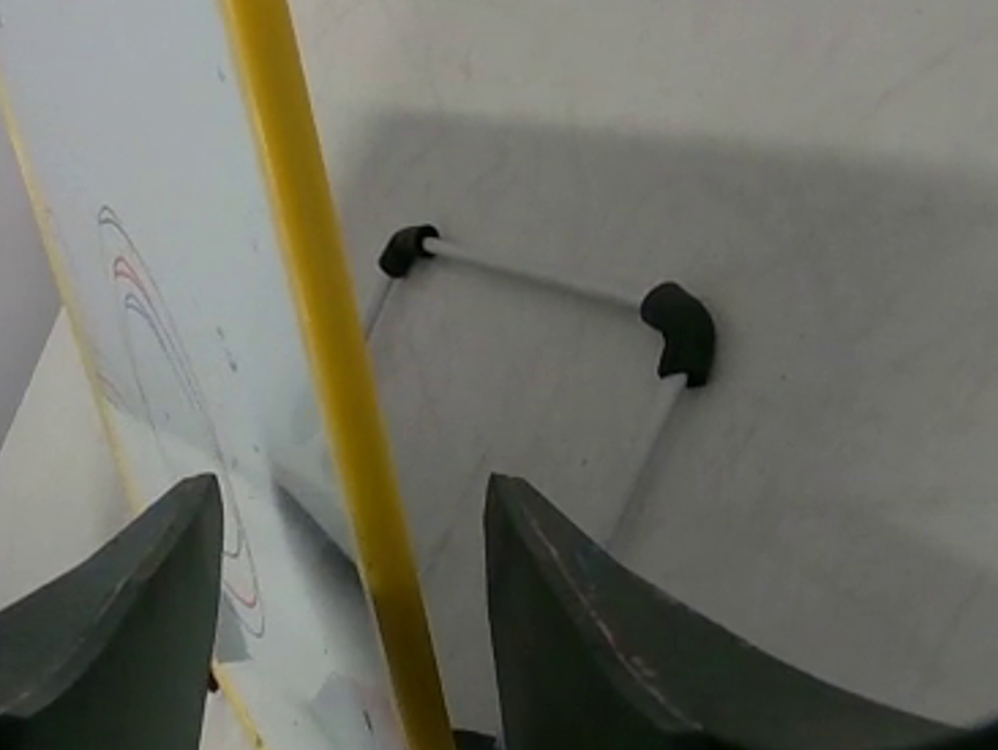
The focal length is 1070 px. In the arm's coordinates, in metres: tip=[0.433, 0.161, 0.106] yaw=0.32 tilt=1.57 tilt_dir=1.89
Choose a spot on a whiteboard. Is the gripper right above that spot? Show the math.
Whiteboard: at (132, 23)
Spot straight below the gripper: (347, 505)
Offset right in the picture ≈ 0.024 m, after correcting for the viewing angle (in raw pixels, the point is left of the landing spot)
Offset up in the picture ≈ 0.045 m
Picture right, in the arm's axes = (cos(yaw), sin(yaw)) = (cos(0.32), sin(0.32)) = (0.949, 0.315)
Picture up, in the arm's axes = (-sin(yaw), cos(yaw)) = (-0.315, 0.949)
Move = offset right × picture right + offset up × picture up = 0.024 × (0.949, 0.315) + 0.045 × (-0.315, 0.949) = (0.009, 0.050) m
Goal = tip + move = (0.433, 0.161) + (0.009, 0.050) = (0.442, 0.211) m
Length of the move = √(0.009² + 0.050²) = 0.051 m
Lined up (within 0.02 m)? 0.051 ≥ 0.02, so no
